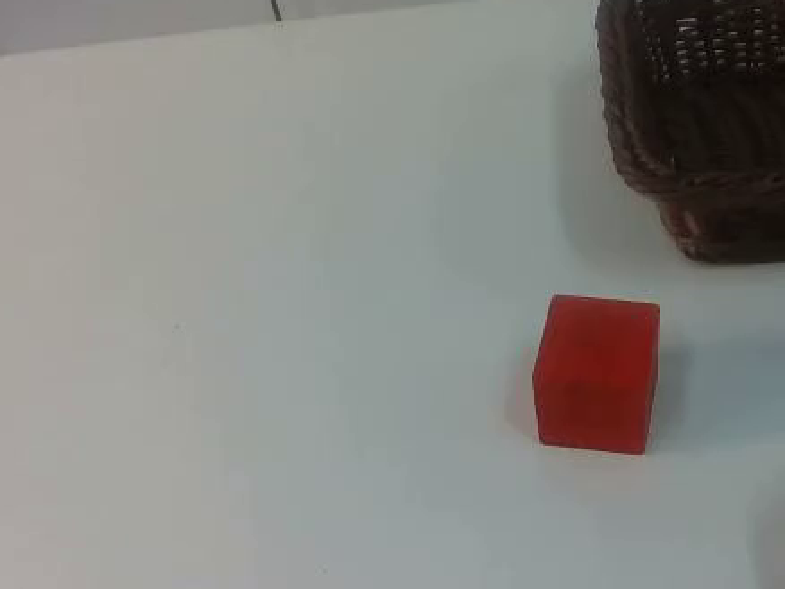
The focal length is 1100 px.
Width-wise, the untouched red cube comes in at five centimetres.
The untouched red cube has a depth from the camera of forty-six centimetres.
